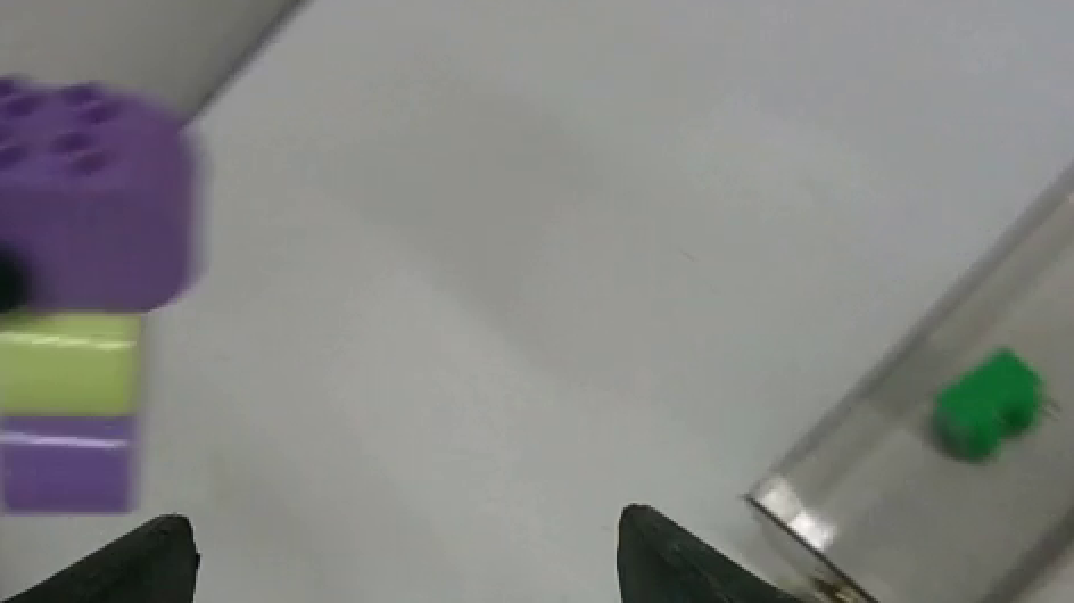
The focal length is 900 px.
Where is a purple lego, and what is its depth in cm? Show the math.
Location: (71, 178)
Edges: (36, 305), (44, 87)
Size in the image = sqrt((44 - 36)^2 + (305 - 87)^2) = 218 px
Real size ≈ 4.7 cm
Depth = focal length * real size / size in the image = 900 * 4.7 / 218 = 19.4 cm
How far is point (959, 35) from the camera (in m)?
0.411
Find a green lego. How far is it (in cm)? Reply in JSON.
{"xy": [990, 406], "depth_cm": 31.9}
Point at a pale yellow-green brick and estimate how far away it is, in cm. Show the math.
Location: (55, 362)
Edges: (62, 312), (62, 415)
Size in the image = 415 - 312 = 103 px
Real size ≈ 2.4 cm
Depth = focal length * real size / size in the image = 900 * 2.4 / 103 = 21.0 cm
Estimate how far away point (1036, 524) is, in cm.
32.5
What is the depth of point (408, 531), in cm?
44.7
